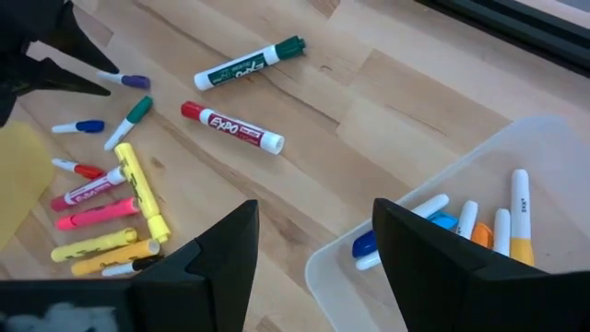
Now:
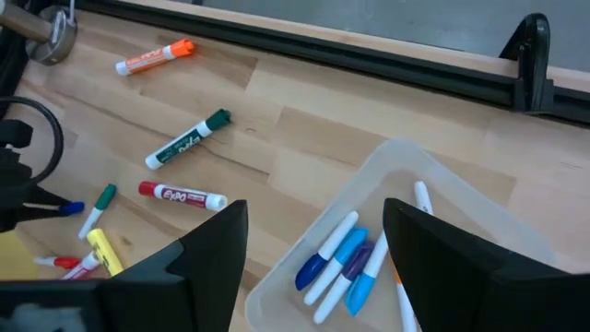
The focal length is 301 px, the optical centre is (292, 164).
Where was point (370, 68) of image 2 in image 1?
[497, 23]
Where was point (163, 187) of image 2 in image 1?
[211, 113]
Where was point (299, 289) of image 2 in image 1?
[354, 256]
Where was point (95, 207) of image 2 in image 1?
[126, 119]
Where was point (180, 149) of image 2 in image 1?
[237, 74]
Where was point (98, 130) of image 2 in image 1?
[138, 31]
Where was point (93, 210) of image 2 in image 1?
[124, 122]
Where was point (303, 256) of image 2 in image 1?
[362, 222]
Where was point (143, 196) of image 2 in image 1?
[185, 118]
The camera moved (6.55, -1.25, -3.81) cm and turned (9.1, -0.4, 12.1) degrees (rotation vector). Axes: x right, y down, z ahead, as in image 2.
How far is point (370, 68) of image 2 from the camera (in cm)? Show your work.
In image 1: (497, 23)
Lens distortion: small
Corrected for the turn = (497, 23) rotated by (-9.1, 0.4, -12.1) degrees = (459, 40)
Parallax in x = 459 - 370 = 89 px
Pixels from centre = 459 - 292 = 167 px
Depth = (focal length * move right - pixels from centre * move ahead) / parallax = (301 * 6.55 - 167 * (-3.81)) / 89 = (1971.55 - (-636.27)) / 89 = 2607.82 / 89 = 29.3 cm
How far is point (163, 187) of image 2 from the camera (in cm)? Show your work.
In image 1: (211, 113)
Lens distortion: small
Corrected for the turn = (211, 113) rotated by (-9.1, 0.4, -12.1) degrees = (210, 179)
Parallax in x = 210 - 163 = 47 px
Pixels from centre = 210 - 292 = -82 px
Depth = (focal length * move right - pixels from centre * move ahead) / parallax = (301 * 6.55 - (-82) * (-3.81)) / 47 = (1971.55 - 312.42) / 47 = 1659.13 / 47 = 35.3 cm
